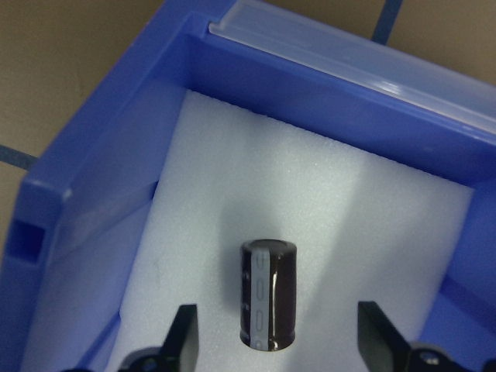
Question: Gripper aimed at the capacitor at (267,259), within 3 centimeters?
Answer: yep

